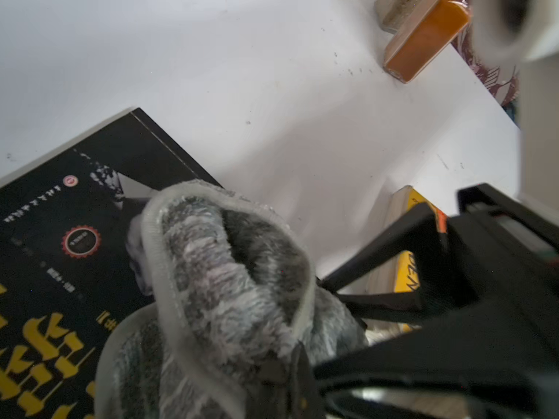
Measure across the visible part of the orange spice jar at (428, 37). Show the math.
Physical size: about 5.0 cm
Endpoints: (408, 17), (441, 50)
Size in pixels = sqrt((441 - 408)^2 + (50 - 17)^2) = 47 px
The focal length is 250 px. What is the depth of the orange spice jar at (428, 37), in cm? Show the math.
Depth = focal length * physical size / size in pixels = 250 * 5.0 / 47 = 26.6 cm
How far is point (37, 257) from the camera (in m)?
0.12
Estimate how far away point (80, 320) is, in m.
0.12
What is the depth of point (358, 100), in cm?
27.2
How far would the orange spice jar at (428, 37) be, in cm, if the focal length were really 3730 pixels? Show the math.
Depth = focal length * physical size / size in pixels = 3730 * 5.0 / 47 = 396.8 cm
